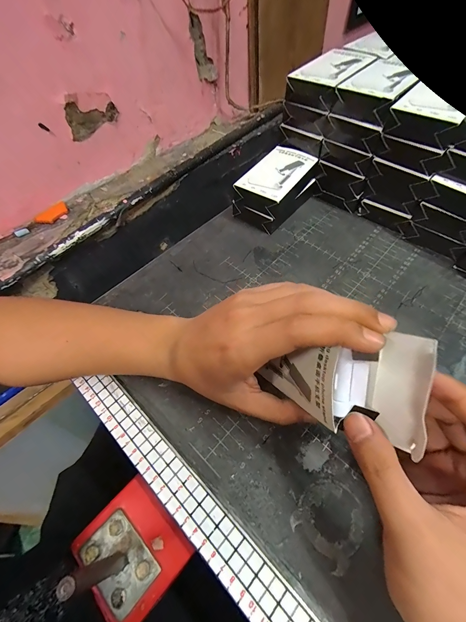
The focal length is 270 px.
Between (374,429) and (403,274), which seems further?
(403,274)

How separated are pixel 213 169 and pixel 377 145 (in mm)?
496

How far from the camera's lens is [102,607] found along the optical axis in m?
0.205

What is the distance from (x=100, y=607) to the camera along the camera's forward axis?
20.5cm

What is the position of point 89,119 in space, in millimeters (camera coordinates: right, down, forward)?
(-300, -398, 567)

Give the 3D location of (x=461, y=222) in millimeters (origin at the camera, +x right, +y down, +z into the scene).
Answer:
(265, -102, 315)

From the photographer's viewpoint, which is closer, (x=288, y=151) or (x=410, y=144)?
(x=410, y=144)

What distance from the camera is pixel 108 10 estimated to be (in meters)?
0.495

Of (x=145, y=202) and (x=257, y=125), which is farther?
(x=257, y=125)

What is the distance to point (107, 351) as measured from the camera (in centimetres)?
23.7

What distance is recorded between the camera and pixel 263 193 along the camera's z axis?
34.7cm

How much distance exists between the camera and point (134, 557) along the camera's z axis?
8.62 inches

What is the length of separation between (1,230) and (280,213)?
59.6 centimetres

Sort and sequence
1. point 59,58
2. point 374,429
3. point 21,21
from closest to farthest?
point 374,429
point 21,21
point 59,58

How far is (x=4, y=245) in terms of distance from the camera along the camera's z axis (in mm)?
575

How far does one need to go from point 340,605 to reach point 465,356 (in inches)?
9.57

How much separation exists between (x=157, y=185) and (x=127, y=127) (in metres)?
0.139

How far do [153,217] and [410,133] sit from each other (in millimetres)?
564

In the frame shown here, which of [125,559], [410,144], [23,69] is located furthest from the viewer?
[23,69]

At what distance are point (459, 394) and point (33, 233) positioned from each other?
2.404ft

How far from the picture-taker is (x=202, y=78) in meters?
0.684

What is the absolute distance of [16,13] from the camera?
14.12 inches

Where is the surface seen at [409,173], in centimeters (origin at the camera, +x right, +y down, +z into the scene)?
(21.0, -16.3, 32.4)
